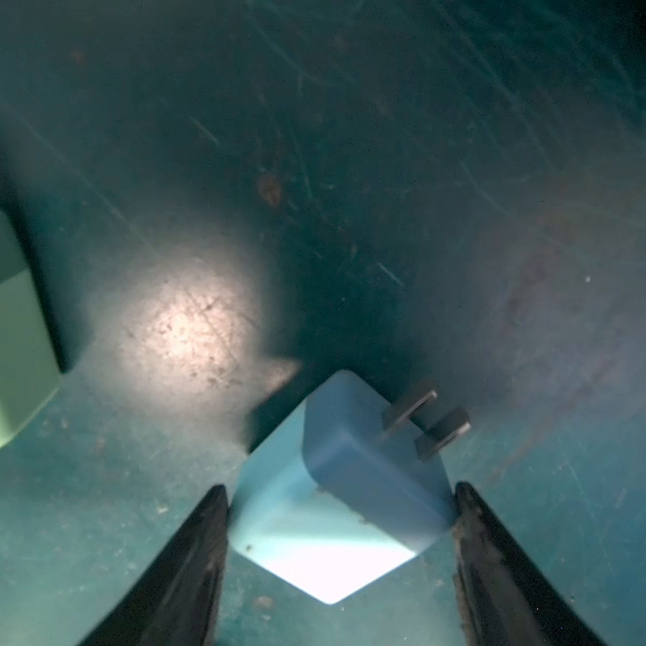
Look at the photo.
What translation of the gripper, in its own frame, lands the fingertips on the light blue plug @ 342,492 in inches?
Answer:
left: 0.1, up: 0.8, back: 0.3
